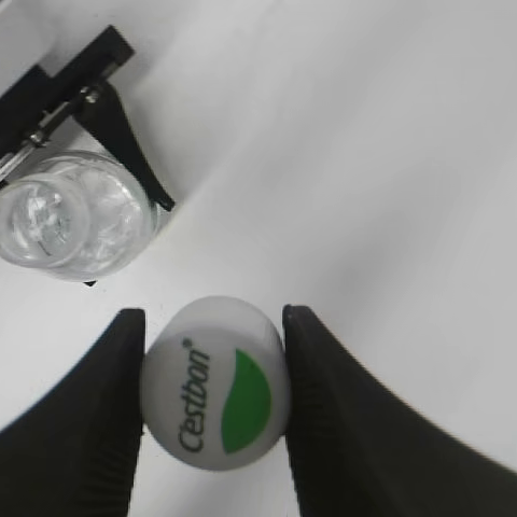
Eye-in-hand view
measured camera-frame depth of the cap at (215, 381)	3.9 inches
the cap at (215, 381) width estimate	1.1 inches
